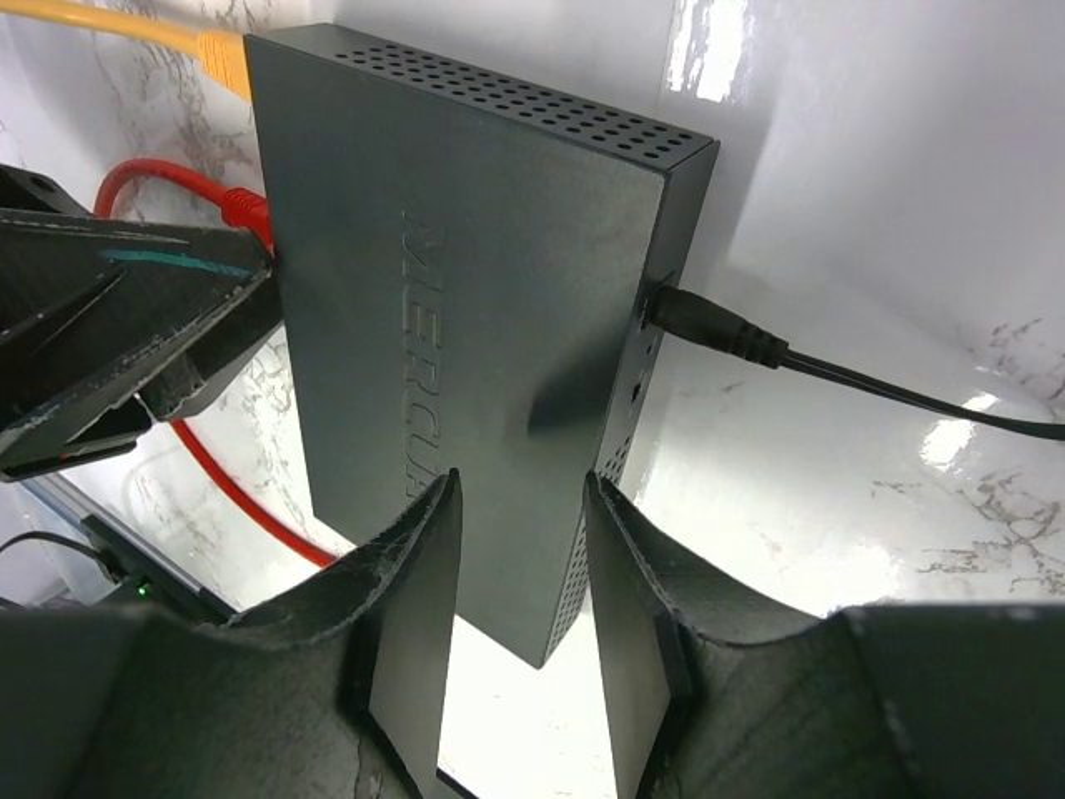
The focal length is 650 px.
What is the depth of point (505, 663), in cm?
26.9
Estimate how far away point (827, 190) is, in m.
0.113
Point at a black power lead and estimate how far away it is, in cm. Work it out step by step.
Position in the image: (686, 315)
Endpoints: (651, 303), (1019, 434)
Size in the image = sqrt((1019 - 651)^2 + (434 - 303)^2) = 391 px
True size ≈ 7.0 cm
Distance = focal length * true size / size in the image = 650 * 7.0 / 391 = 11.6 cm
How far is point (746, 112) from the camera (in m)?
0.114
